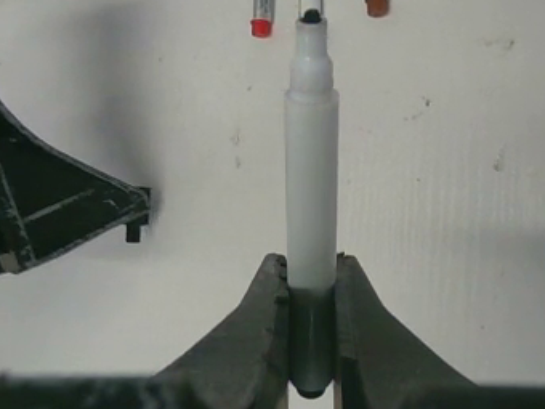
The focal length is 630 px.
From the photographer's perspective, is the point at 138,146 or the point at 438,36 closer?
the point at 438,36

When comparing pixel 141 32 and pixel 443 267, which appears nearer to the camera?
pixel 443 267

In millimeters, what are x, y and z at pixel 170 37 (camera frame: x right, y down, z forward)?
(-61, -100, 379)

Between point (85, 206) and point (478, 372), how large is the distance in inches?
8.50

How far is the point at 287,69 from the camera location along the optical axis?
0.321 metres

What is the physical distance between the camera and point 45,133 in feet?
1.529

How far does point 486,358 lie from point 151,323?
21.1 cm

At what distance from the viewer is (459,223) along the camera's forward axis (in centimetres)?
26.0

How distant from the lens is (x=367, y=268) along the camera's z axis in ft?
0.949

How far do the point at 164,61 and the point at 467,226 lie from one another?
0.215 meters

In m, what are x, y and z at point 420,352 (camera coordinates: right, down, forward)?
(0.021, 0.021, 0.087)

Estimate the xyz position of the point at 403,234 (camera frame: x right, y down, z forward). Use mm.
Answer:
(59, 14, 278)

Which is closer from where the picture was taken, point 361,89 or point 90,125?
point 361,89

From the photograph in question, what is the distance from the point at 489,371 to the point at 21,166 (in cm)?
23.9

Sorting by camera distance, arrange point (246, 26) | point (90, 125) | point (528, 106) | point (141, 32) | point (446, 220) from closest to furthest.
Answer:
point (528, 106) → point (446, 220) → point (246, 26) → point (141, 32) → point (90, 125)

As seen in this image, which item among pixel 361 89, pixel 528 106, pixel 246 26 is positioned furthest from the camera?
pixel 246 26

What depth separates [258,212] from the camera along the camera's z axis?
0.333 meters

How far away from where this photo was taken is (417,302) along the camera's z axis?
0.273m

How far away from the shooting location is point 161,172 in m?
0.383

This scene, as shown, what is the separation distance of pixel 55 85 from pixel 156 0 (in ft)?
0.380

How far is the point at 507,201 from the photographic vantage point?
247 millimetres

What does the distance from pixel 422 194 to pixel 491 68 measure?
2.41 inches

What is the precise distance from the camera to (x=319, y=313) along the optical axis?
0.392 feet
